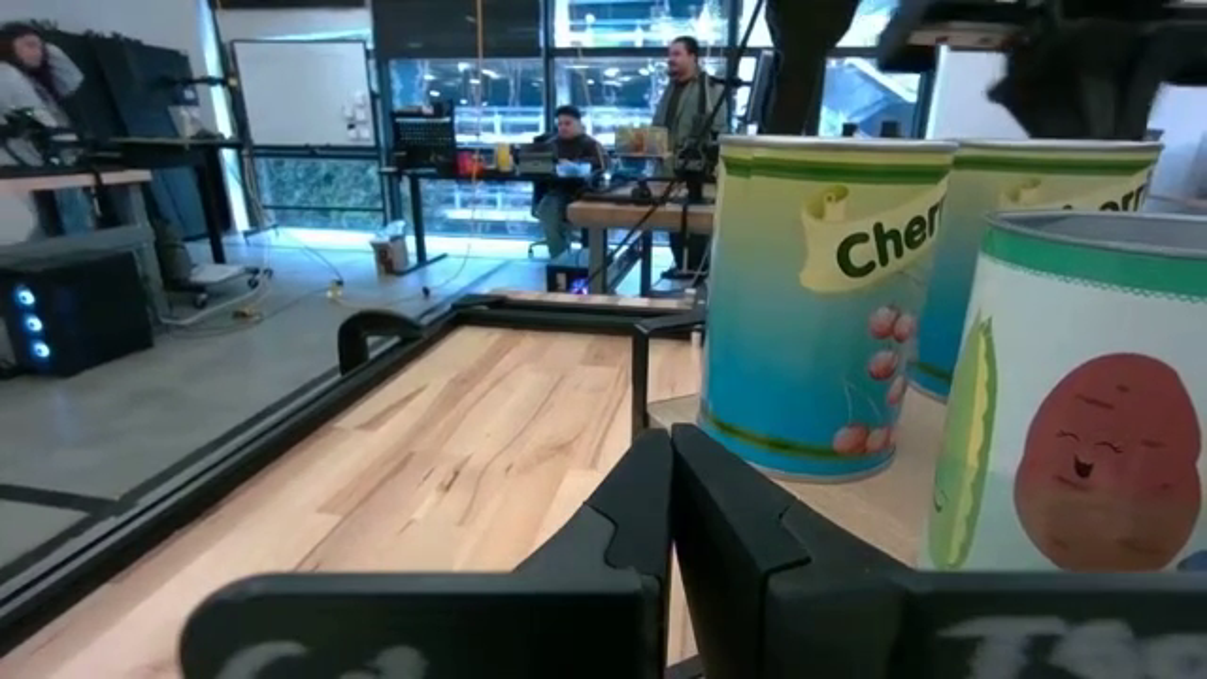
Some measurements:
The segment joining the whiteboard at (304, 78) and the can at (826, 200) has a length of 224.4 inches.
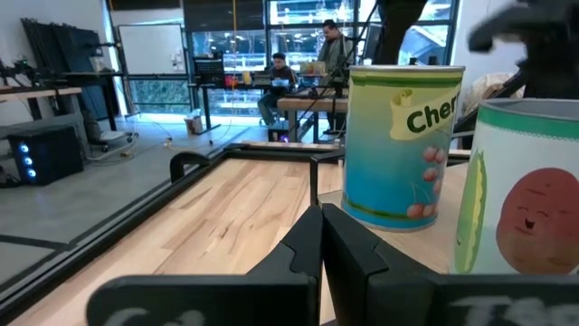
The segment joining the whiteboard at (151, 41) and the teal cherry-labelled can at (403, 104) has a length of 224.7 inches.
